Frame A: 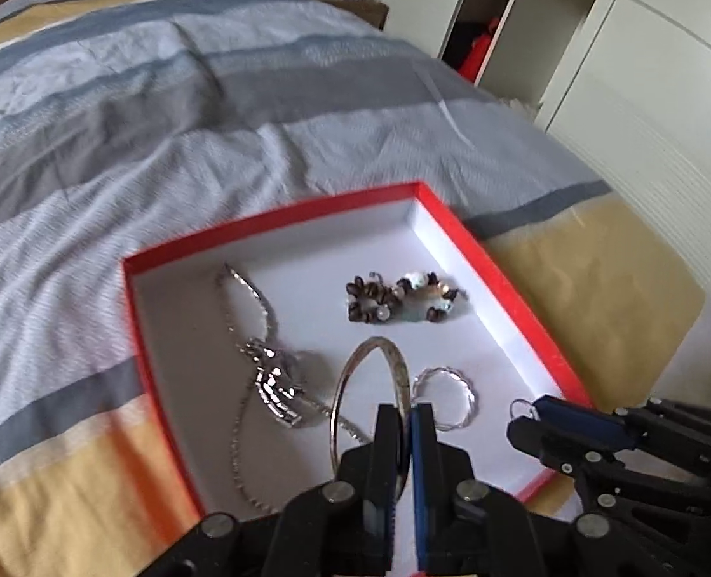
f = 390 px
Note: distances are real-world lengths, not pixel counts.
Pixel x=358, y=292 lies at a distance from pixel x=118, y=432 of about 16.1 cm.
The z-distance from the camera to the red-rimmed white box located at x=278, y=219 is 22.8 cm.
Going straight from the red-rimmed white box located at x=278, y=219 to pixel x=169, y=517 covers 17.3 cm.
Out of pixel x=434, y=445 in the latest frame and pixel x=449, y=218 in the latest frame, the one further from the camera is pixel x=449, y=218 in the latest frame.
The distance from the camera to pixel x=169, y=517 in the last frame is 14.5 cm.
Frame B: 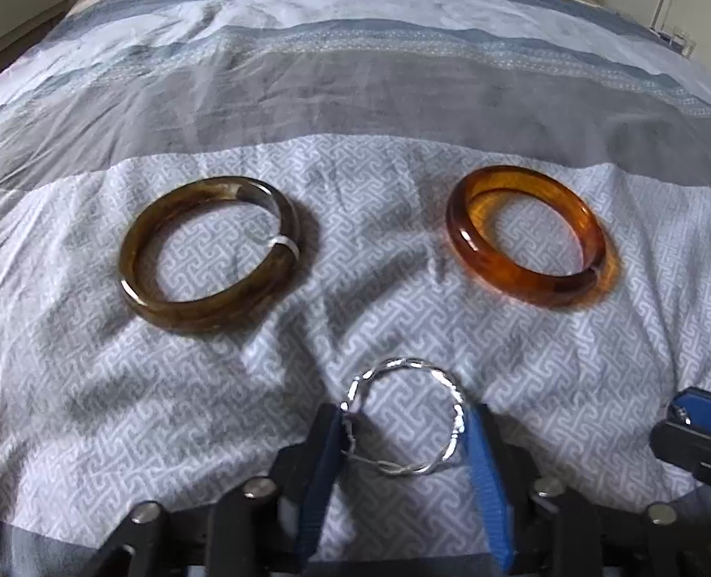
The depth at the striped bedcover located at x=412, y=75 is 24.5 cm.
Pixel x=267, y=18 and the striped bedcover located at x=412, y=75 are 24.9 cm apart.
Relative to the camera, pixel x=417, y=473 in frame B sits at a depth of 9.7 cm.
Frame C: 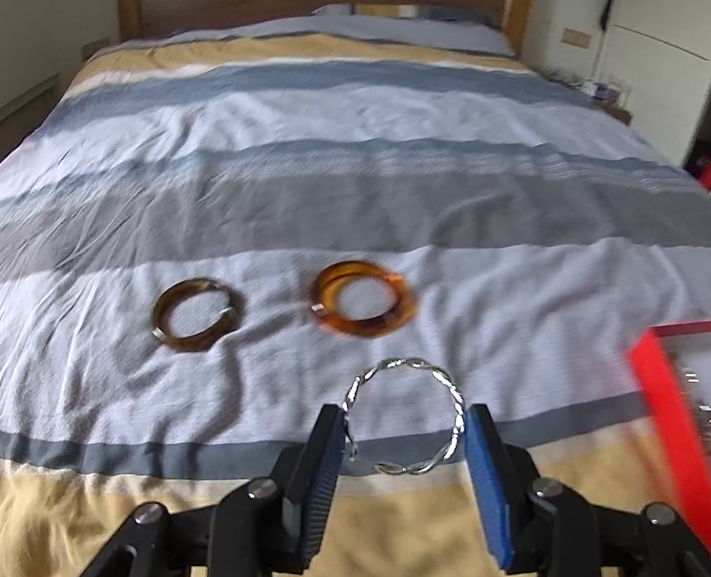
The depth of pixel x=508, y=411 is 23.9 cm.
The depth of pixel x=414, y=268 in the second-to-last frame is 14.0 cm.
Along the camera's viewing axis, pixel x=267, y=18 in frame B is 36.5 cm out.
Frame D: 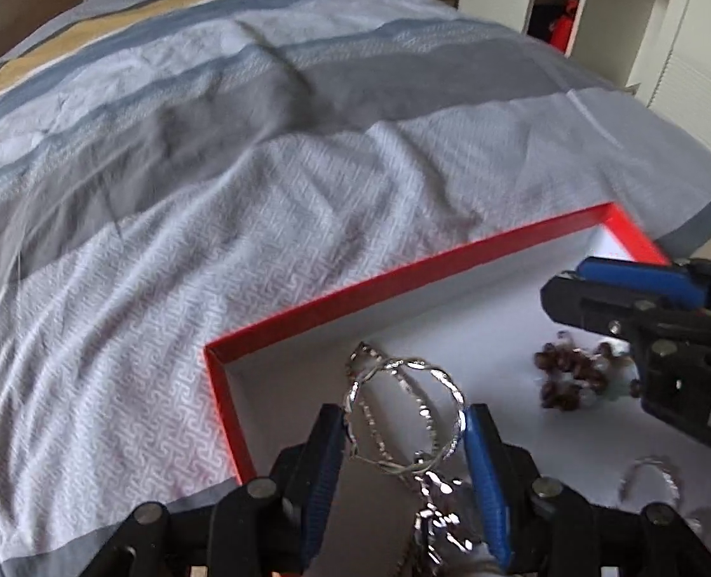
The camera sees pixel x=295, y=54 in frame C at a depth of 104.7 cm.
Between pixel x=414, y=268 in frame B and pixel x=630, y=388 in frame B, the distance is 9.3 cm.
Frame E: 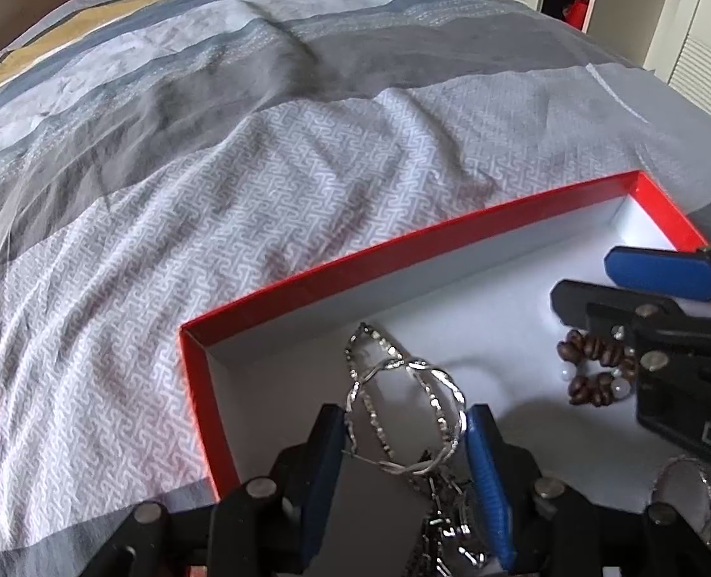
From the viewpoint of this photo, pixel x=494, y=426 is 9.7 cm away.
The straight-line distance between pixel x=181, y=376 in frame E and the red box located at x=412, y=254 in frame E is 9.7 cm.
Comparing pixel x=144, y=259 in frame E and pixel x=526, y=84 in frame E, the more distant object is pixel x=526, y=84 in frame E.
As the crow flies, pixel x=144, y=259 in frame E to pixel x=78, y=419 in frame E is 8.1 cm.
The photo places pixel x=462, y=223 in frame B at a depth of 14.9 cm.
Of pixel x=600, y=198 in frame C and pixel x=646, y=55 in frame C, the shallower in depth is pixel x=600, y=198 in frame C.
